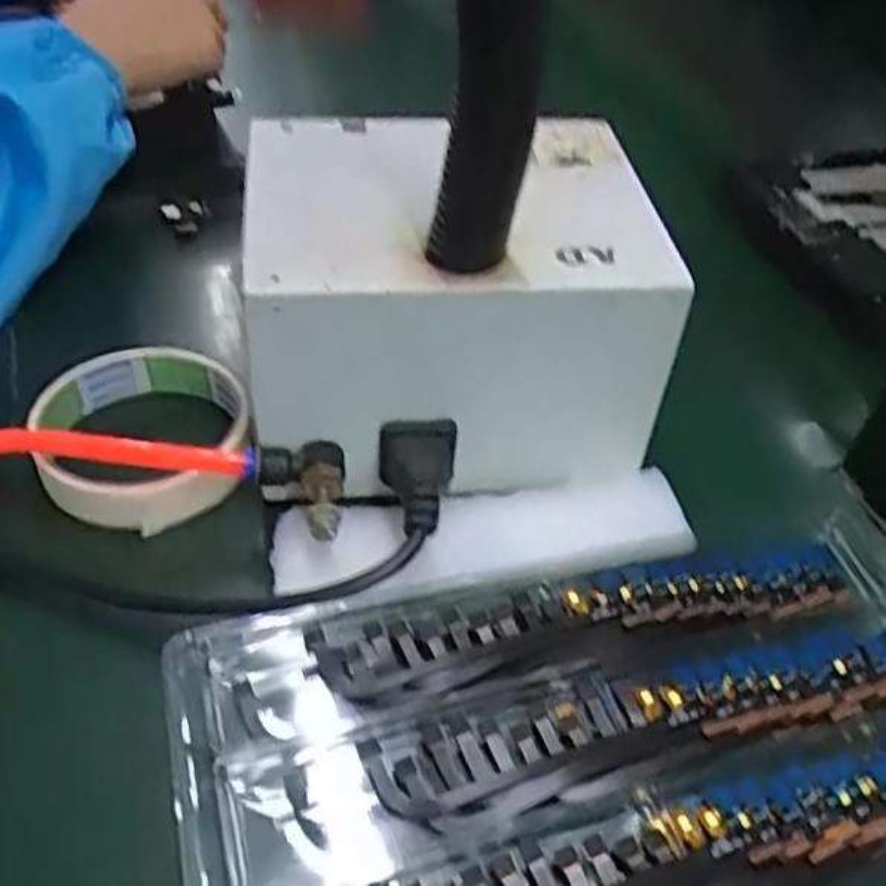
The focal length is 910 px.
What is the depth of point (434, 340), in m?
0.302
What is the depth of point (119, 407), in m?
0.356
